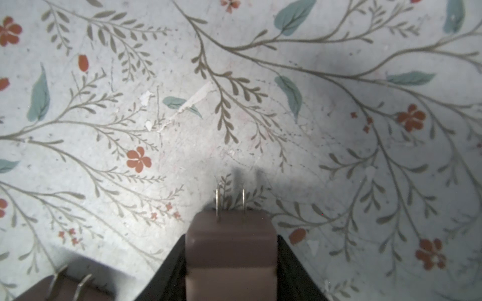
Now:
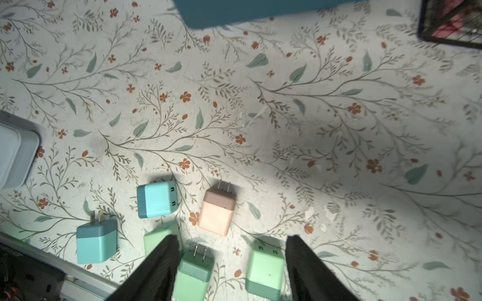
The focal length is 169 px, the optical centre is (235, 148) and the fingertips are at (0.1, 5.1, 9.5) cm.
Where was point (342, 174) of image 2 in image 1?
[362, 266]
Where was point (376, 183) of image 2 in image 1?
[429, 291]
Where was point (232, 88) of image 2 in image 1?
[131, 27]
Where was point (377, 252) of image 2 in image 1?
out of view
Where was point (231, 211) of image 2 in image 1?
out of view
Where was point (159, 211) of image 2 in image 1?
out of view
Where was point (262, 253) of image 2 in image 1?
out of view
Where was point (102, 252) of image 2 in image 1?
out of view
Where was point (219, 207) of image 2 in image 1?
out of view
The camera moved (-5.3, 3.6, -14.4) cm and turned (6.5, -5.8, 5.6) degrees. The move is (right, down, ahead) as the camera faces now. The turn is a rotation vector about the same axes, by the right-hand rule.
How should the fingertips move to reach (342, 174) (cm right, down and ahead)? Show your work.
Same point in image 1: (362, 266)
Lens distortion: small
Corrected for the turn = (362, 266) rotated by (-6.5, 5.8, -5.6) degrees = (420, 294)
Disparity in y = 294 - 174 = 120 px
Pixels from centre = 294 - 148 = 146 px
Depth = (focal length * move down - pixels from centre * move ahead) / disparity = (169 * 3.6 - 146 * (-14.4)) / 120 = (608.4 - (-2102.4)) / 120 = 2710.8 / 120 = 22.6 cm
Right of the camera: about 14.3 cm
Down from the camera: about 3.2 cm
From the fingertips = (right, down, depth) - fingertips = (14.3, 3.2, 22.6) - (0.1, 5.1, 9.5) = (14.2, -1.9, 13.1) cm
Is that point where the fingertips would close? no
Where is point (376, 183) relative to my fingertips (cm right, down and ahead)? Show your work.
Same point in image 1: (429, 291)
Lens distortion: small
Corrected for the turn = (429, 291) rotated by (-6.5, 5.8, -5.6) degrees = (521, 327)
Disparity in x = 521 - 376 = 145 px
Pixels from centre = 521 - 235 = 286 px
Depth = (focal length * move right - pixels from centre * move ahead) / disparity = (169 * (-5.3) - 286 * (-14.4)) / 145 = (-895.7 - (-4118.4)) / 145 = 3222.7 / 145 = 22.2 cm
Right of the camera: about 18.5 cm
Down from the camera: about 4.3 cm
From the fingertips = (right, down, depth) - fingertips = (18.5, 4.3, 22.2) - (0.1, 5.1, 9.5) = (18.4, -0.8, 12.7) cm
Is that point where the fingertips would close? no
